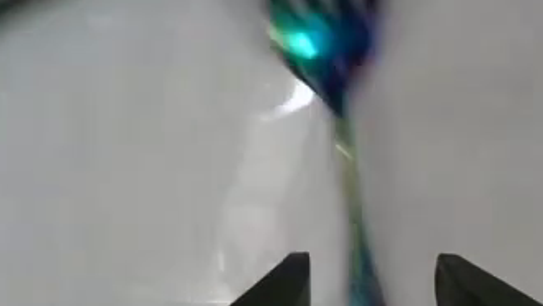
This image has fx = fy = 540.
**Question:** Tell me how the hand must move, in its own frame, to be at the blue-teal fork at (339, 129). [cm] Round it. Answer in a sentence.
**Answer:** I'd say 1 centimeter to the left, 2 centimeters up and 3 centimeters forward.

